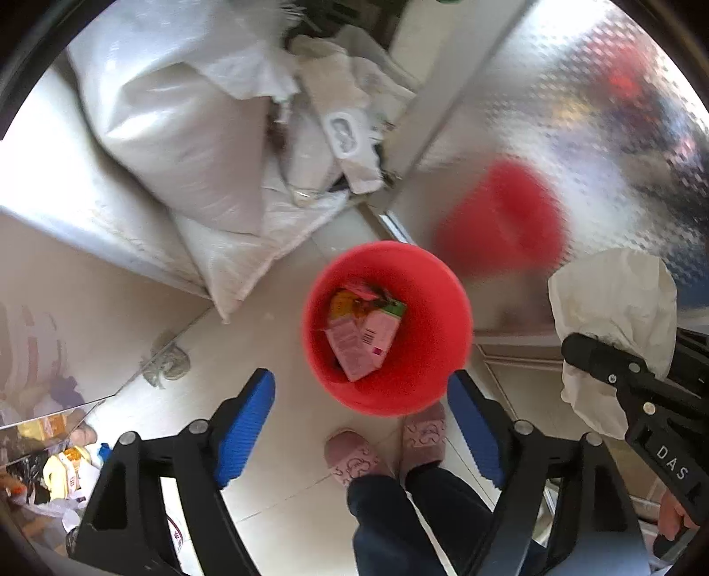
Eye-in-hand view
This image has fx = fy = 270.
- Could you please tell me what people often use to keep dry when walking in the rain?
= an umbrella
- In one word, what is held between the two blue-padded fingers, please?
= nothing
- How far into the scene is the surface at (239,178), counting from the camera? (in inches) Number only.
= 11.5
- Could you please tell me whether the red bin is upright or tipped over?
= upright
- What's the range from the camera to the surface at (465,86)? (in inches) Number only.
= 7.4
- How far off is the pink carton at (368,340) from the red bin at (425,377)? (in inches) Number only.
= 5.0
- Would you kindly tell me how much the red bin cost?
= I can't tell the bin's price from the photo.
